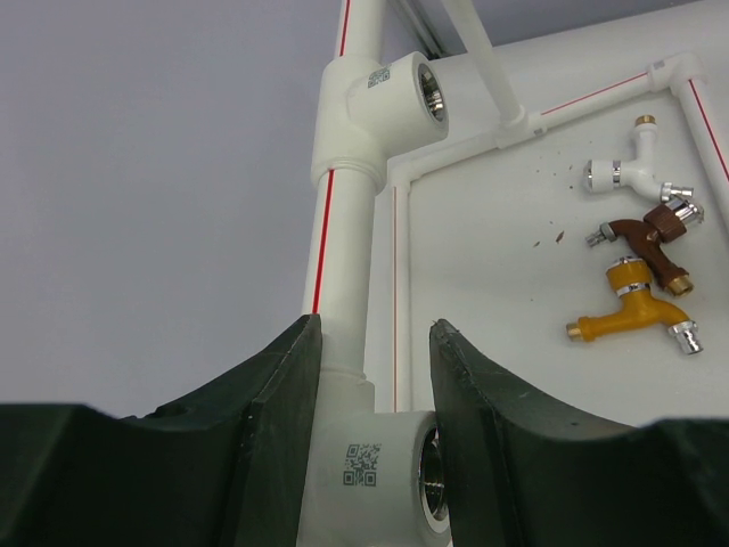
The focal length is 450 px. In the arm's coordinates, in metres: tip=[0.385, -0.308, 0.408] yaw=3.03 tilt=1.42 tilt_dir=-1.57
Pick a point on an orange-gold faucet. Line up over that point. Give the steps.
Orange-gold faucet: at (629, 276)
Going straight down, the gripper lands at: (607, 456)
Gap right in the image ≈ 0.063 m
Gap up in the image ≈ 0.161 m
Image right, in the arm's axes = (cos(yaw), sin(yaw)) = (cos(3.03), sin(3.03)) = (-0.994, 0.111)
Image up, in the arm's axes = (-sin(yaw), cos(yaw)) = (-0.111, -0.994)
Move = gap right × image right + gap up × image up = 0.063 × (-0.994, 0.111) + 0.161 × (-0.111, -0.994) = (-0.080, -0.153) m
New position = tip + move = (0.385, -0.308) + (-0.080, -0.153) = (0.305, -0.461) m
Length of the move = √((-0.080)² + (-0.153)²) = 0.173 m
Lined up already (within 0.02 m)? 0.173 ≥ 0.02, so no
